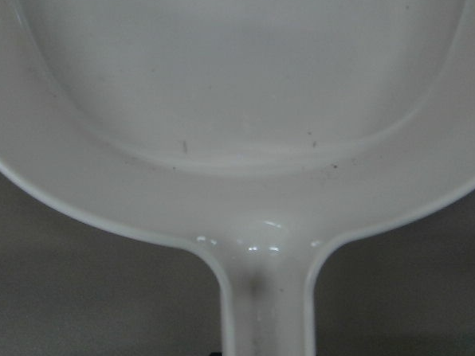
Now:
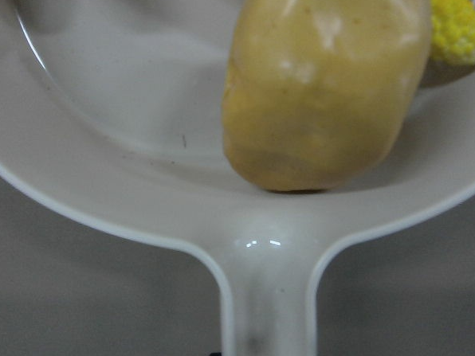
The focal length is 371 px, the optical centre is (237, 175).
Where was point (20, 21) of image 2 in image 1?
out of view
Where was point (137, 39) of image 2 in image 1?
out of view
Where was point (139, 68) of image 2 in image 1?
out of view
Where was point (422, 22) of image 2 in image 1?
out of view
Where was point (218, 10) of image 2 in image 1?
out of view
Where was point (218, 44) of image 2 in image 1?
out of view
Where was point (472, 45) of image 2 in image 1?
out of view
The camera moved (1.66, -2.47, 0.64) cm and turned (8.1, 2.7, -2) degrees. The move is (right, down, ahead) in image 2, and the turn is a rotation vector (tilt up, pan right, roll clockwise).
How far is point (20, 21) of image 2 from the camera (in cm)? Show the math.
Match in image 1: out of view, so can't triangulate
Depth ≈ 16.6 cm
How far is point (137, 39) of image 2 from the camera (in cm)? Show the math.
Match in image 1: out of view, so can't triangulate
Depth ≈ 17.1 cm
